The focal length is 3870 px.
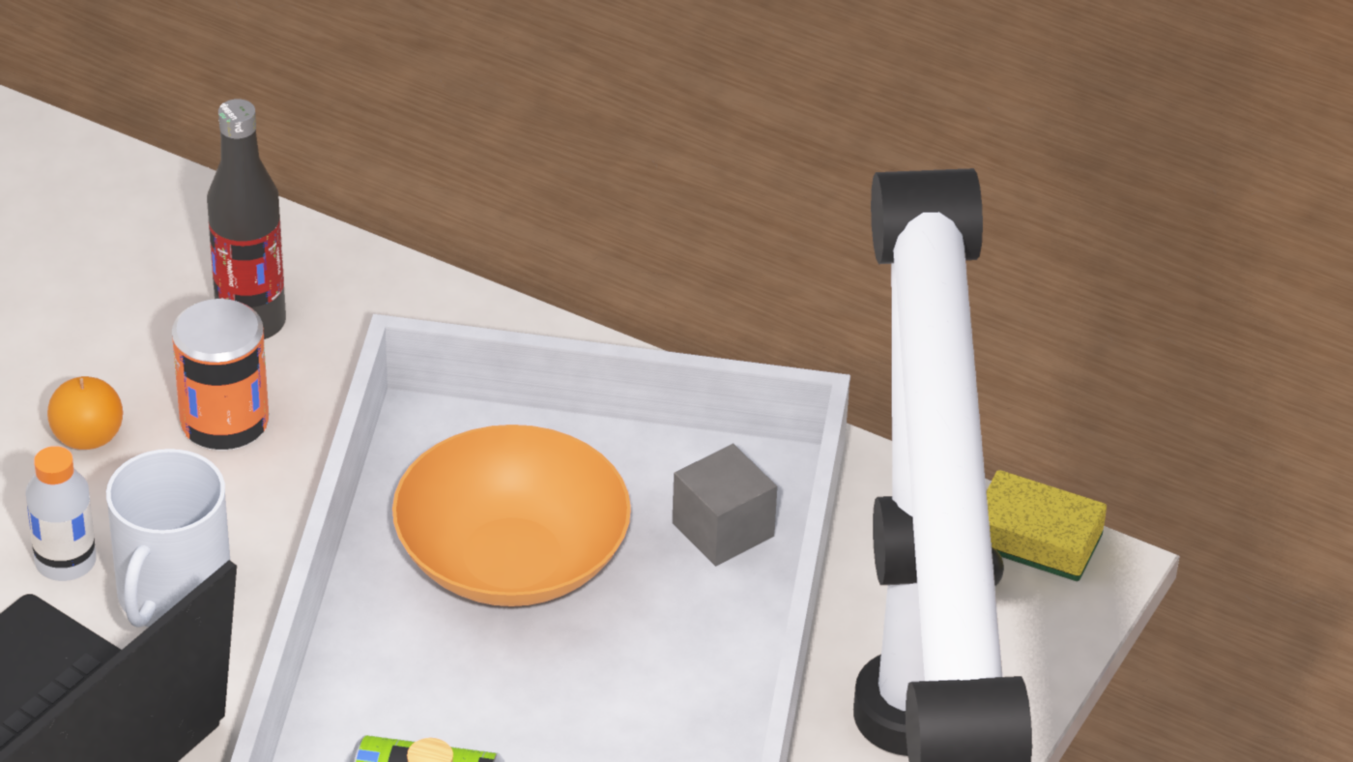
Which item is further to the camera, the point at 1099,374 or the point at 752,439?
the point at 1099,374

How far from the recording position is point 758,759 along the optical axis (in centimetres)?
297.6

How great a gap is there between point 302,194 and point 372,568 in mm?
1490

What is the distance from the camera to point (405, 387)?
10.681ft

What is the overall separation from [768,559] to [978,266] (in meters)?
1.41

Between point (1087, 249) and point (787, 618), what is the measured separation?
1516mm

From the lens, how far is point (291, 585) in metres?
3.00

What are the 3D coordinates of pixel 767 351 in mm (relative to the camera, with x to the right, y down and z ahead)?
(103, -33, 4368)

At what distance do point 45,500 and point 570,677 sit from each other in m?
0.43

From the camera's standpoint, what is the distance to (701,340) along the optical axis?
437.8 centimetres

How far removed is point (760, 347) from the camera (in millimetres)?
4373

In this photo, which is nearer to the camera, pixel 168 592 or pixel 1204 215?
pixel 168 592

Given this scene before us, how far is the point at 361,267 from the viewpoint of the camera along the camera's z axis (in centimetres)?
337.3

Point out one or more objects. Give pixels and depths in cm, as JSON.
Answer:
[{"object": "can", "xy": [220, 374], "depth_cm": 314.1}, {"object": "bottle", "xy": [60, 516], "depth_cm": 304.5}]

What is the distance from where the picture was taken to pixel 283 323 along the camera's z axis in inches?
130.52

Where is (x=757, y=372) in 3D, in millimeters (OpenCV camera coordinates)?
(66, -7, 3181)

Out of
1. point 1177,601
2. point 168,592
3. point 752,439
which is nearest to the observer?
point 168,592

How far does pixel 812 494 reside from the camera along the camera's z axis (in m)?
3.08
